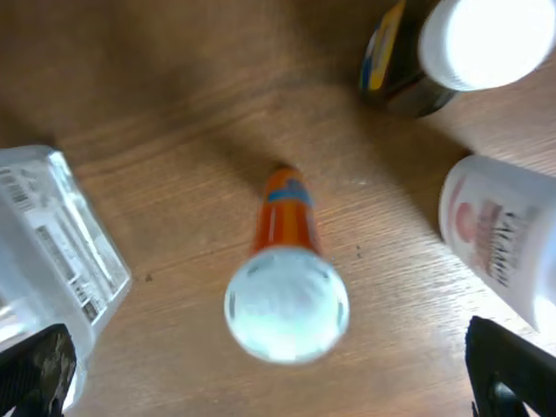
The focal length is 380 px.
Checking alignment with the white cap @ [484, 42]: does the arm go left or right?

It's right for the white cap @ [484, 42].

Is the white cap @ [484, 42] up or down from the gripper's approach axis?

Move up.

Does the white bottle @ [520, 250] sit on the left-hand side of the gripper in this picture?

no

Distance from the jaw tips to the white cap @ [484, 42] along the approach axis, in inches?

1.7 in forward.

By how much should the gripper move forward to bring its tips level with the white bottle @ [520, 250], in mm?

56 mm ahead.

